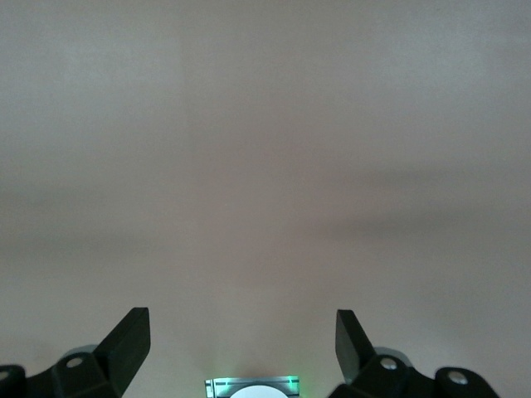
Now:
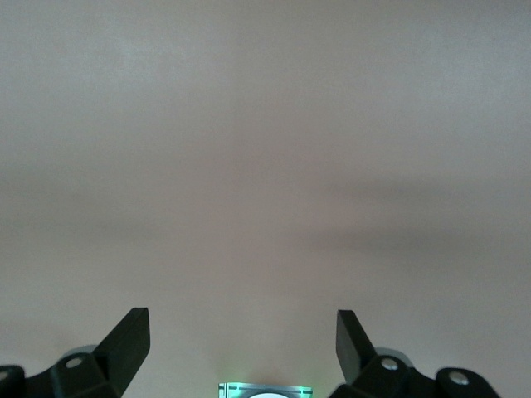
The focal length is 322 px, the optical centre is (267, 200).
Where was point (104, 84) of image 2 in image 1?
[52, 89]
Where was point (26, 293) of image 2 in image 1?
[0, 309]
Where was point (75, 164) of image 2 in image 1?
[33, 174]
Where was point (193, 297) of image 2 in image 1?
[169, 296]
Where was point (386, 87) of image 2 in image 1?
[336, 67]
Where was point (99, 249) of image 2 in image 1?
[68, 257]
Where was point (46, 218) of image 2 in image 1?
[11, 231]
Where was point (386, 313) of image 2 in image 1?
[363, 295]
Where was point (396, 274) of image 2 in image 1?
[369, 254]
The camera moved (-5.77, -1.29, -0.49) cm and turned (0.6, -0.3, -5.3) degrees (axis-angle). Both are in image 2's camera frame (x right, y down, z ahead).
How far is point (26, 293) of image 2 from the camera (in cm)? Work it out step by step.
In image 1: (0, 309)
Lens distortion: small
With the camera's turn undone = (0, 309) rotated by (-0.6, 0.3, 5.3) degrees = (-7, 287)
Disparity in x = -7 - 26 = -33 px
Pixels from centre = -7 - 267 = -274 px
Depth = (focal length · move right - pixels from centre · move ahead) / disparity = (322 · (-5.77) - (-274) · (-0.49)) / (-33) = (-1857.94 - 134.26) / (-33) = -1992.2 / (-33) = 60.4 cm
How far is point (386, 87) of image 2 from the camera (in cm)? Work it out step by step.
In image 1: (336, 67)
Lens distortion: small
With the camera's turn undone = (336, 67) rotated by (-0.6, 0.3, 5.3) degrees = (349, 78)
Disparity in x = 349 - 386 = -37 px
Pixels from centre = 349 - 267 = 82 px
Depth = (focal length · move right - pixels from centre · move ahead) / disparity = (322 · (-5.77) - 82 · (-0.49)) / (-37) = (-1857.94 - (-40.18)) / (-37) = -1817.76 / (-37) = 49.1 cm
